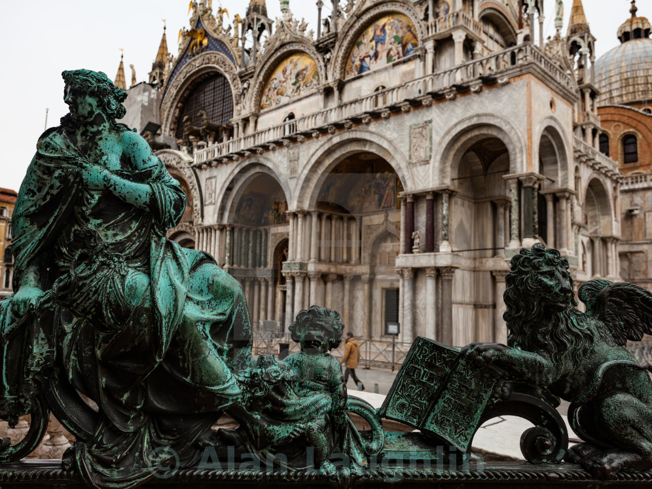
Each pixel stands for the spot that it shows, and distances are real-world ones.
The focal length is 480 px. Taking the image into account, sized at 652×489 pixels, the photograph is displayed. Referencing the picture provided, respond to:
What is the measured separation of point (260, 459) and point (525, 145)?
12235 millimetres

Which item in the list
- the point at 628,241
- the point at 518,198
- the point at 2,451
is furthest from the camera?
the point at 628,241

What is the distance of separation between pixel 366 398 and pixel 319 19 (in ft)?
64.6

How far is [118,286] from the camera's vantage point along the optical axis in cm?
154

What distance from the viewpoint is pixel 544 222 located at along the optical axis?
1418 cm

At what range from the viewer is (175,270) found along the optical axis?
174cm

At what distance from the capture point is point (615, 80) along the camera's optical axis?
4184 cm

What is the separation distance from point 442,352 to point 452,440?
0.32m

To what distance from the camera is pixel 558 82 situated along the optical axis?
13.3 meters

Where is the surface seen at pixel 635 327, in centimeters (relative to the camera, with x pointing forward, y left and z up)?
(193, -123, -33)

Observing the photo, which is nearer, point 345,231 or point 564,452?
point 564,452

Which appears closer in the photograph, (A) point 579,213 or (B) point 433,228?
(B) point 433,228

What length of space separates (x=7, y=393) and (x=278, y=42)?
71.8 ft

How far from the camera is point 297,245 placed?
17247 millimetres

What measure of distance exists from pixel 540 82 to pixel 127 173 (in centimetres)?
1320

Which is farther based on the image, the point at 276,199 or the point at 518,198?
the point at 276,199

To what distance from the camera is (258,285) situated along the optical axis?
2134 cm

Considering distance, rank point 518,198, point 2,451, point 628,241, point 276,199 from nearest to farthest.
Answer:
1. point 2,451
2. point 518,198
3. point 276,199
4. point 628,241

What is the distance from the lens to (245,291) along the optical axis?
21.1 meters

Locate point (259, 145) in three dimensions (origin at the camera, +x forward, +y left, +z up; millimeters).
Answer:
(18167, 2529, 3754)

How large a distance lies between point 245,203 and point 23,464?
1932cm

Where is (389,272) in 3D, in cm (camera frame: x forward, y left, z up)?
(1793, -235, -105)

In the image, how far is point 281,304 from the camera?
20977mm
